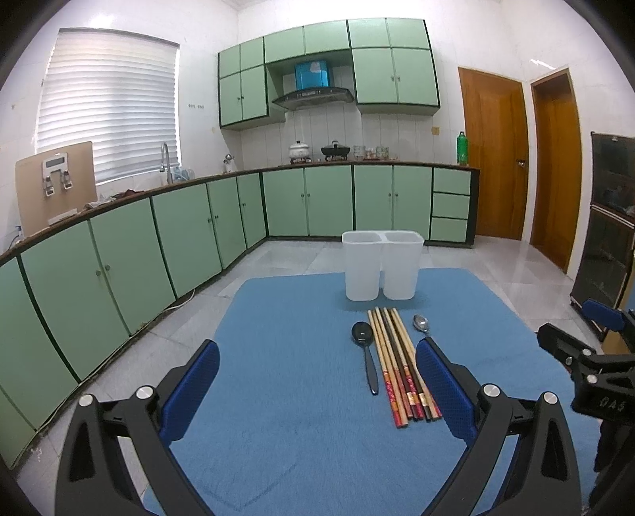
**Which is closer to the camera if you compare the spot at pixel 238,121 and the spot at pixel 138,244?**
spot at pixel 138,244

**Okay, how far behind the spot at pixel 268,313 does the spot at pixel 186,245 sit (centimeters)? Number only.**
98.1

**So is the spot at pixel 218,243 further from the camera than 70 cm, would you say?**
Yes.

**How long would a straight line from the spot at pixel 186,245 to the spot at pixel 395,393 be (centimeters)? Number only.**
154.5

**What's the depth to the spot at pixel 395,393 (centimeters)? Number only.**
26.1

